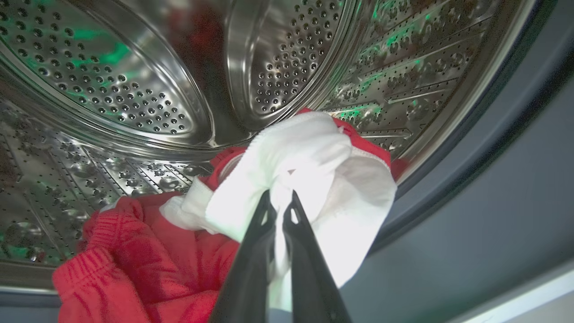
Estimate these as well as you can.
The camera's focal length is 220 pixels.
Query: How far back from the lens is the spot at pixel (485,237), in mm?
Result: 100mm
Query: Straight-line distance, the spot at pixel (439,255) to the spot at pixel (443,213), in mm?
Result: 23mm
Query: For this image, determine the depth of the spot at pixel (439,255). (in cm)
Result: 11.7cm
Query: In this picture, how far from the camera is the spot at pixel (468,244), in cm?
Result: 10.6cm
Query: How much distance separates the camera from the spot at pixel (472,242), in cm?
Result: 10.5cm
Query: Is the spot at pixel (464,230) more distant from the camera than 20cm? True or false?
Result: False
